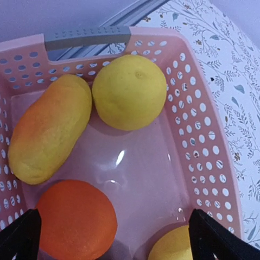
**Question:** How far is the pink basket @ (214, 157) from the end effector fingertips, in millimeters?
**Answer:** 128 mm

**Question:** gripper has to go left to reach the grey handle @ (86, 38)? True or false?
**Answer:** true

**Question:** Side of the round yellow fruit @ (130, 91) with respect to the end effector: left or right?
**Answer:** right

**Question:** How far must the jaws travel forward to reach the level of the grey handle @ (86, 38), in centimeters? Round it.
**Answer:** 11 cm

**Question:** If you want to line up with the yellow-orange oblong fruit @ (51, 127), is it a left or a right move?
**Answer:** left

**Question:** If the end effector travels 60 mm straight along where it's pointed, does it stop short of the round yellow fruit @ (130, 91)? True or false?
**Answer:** true

